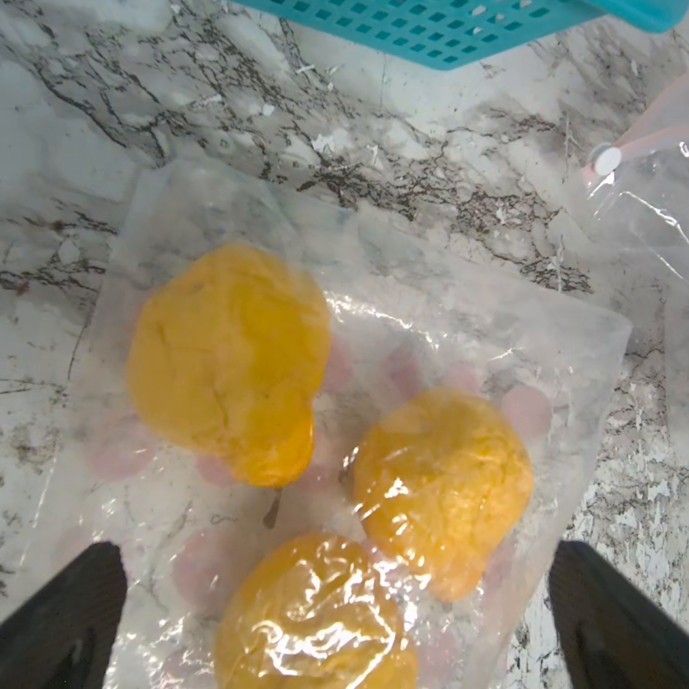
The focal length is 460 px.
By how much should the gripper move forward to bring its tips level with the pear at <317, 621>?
~0.031 meters
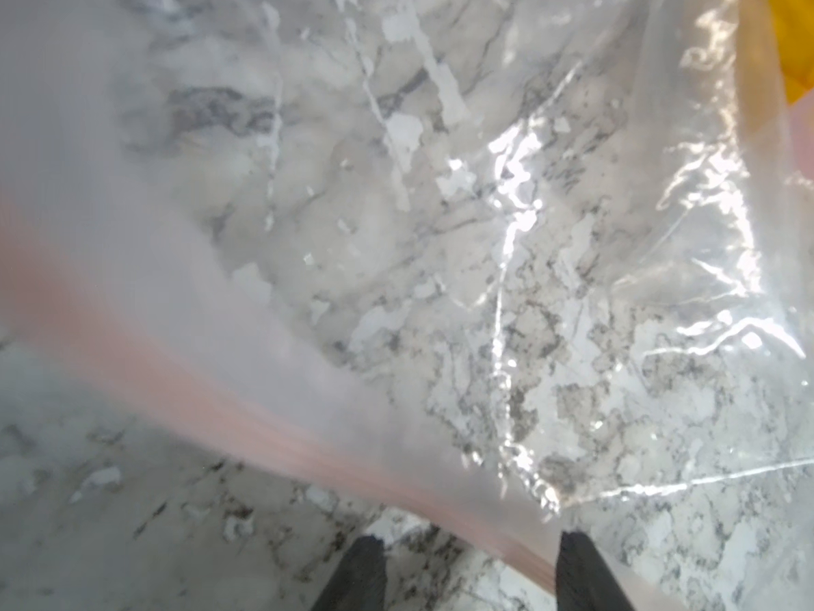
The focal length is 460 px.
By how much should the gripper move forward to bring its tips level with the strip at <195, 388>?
~0.005 meters
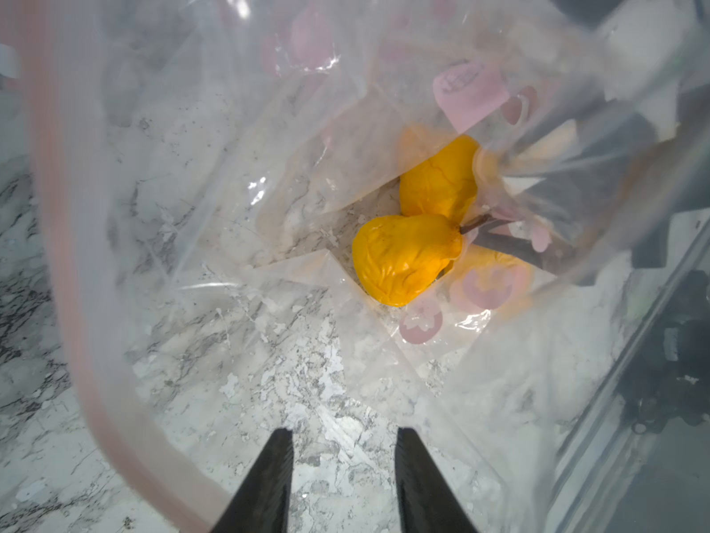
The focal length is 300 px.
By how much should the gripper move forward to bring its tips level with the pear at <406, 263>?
~0.130 meters
